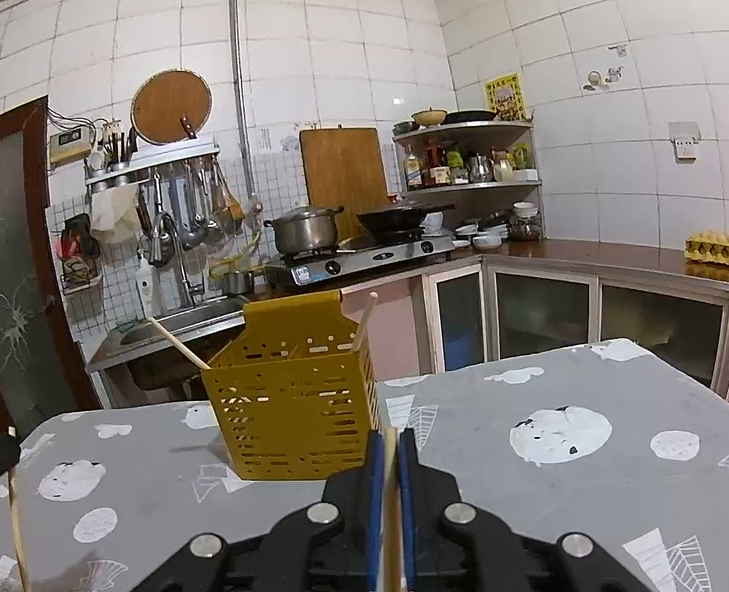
what's the real distance pixel (652, 307) to pixel (335, 38)
In metres, please. Answer: 1.94 metres
Tell me how far it is between pixel (477, 360) and pixel (337, 555). In metres, please. Answer: 1.67 metres
Pick the nearer of pixel (335, 38) and pixel (652, 307). Answer: pixel (652, 307)
How far from the camera would you say pixel (101, 453) is in metres? Answer: 0.41 metres
Depth to pixel (524, 178), please. In metres, please. Answer: 1.77 metres
What's the depth of pixel (477, 360) in this frame in metres? Answer: 1.63 metres
